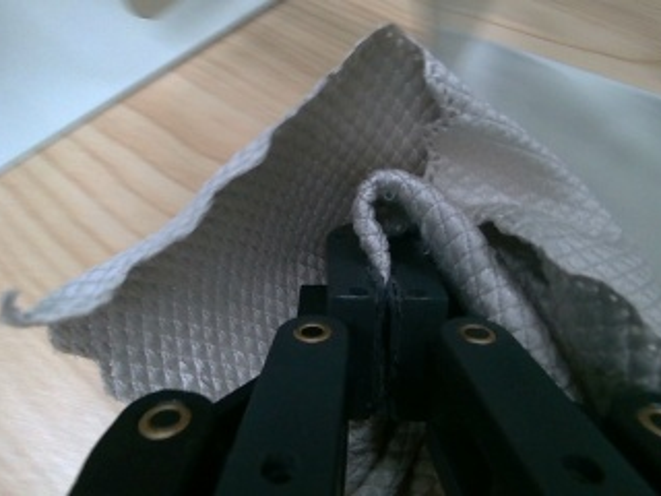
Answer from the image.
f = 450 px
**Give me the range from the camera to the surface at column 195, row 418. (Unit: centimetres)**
5.9 cm

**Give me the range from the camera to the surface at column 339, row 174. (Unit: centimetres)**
9.7 cm

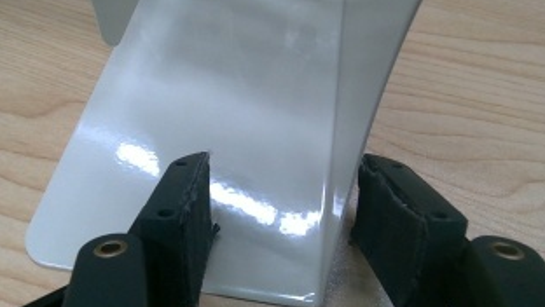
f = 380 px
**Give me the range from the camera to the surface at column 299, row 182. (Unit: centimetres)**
11.8 cm

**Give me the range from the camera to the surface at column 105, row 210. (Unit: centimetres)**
11.1 cm

